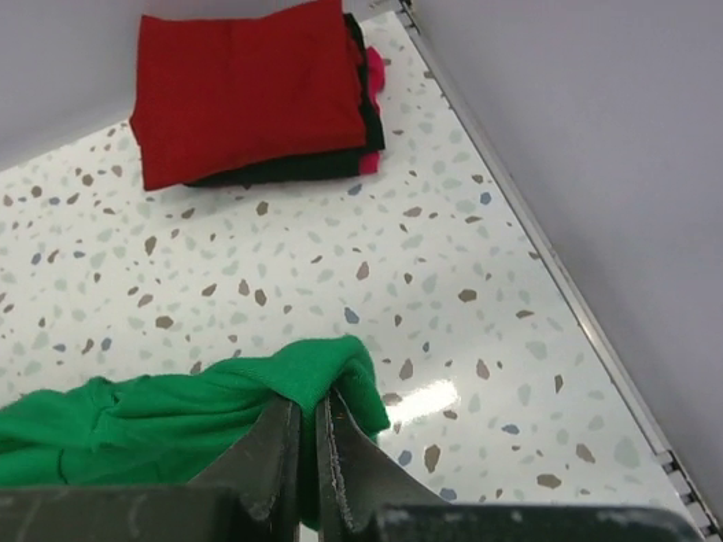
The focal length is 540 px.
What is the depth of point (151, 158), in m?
0.57
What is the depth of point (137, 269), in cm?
63.3
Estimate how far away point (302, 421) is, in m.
0.12
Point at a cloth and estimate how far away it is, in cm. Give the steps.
Position in the image: (235, 93)
Edges: (135, 106), (352, 60)
Apparent span = sqrt((352 - 135)**2 + (106 - 60)**2) = 222 px
Actual span ~ 24.3 cm
Depth = focal length * actual span / apparent span = 540 * 24.3 / 222 = 59.1 cm
